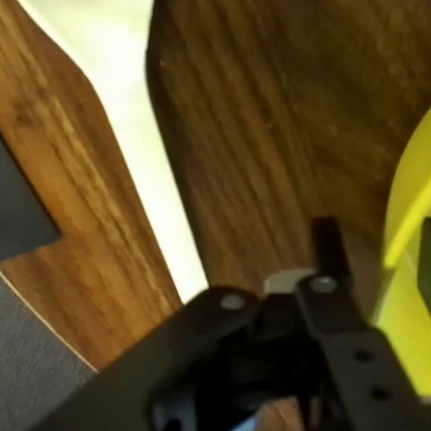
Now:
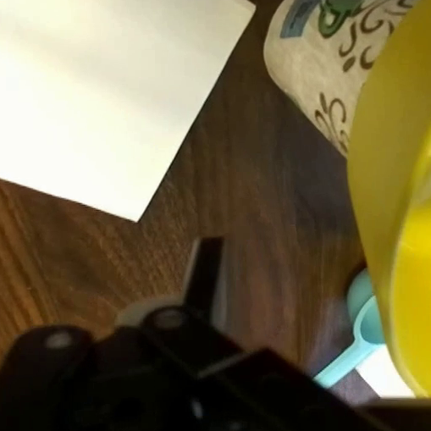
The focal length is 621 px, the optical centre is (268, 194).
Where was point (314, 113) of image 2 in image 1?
out of view
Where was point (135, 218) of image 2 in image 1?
out of view
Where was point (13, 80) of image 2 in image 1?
out of view
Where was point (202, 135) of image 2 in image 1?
out of view
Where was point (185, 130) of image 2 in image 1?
out of view
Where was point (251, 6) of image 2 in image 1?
out of view
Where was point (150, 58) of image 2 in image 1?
out of view
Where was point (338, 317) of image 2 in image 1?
out of view
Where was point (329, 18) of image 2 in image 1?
out of view
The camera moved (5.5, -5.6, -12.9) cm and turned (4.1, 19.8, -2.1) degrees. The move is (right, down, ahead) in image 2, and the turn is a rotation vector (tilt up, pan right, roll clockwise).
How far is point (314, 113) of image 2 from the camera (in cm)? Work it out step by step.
In image 1: out of view, so can't triangulate
Depth ≈ 26.6 cm
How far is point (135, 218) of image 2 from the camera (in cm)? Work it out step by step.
In image 1: out of view, so can't triangulate
Depth ≈ 32.0 cm
